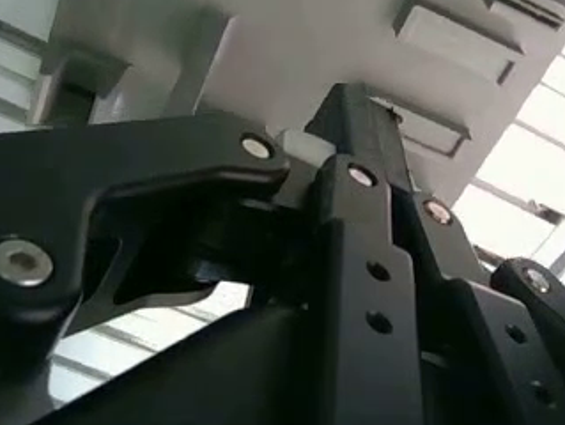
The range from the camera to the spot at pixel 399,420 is 7.3cm.
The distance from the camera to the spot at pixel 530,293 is 11.8cm.
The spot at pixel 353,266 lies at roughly 9.4cm from the camera.
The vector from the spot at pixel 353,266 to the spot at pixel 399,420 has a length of 2.5cm.
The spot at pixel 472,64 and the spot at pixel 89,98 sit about 17.5cm from each other.
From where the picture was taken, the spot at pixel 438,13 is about 29.7cm away.
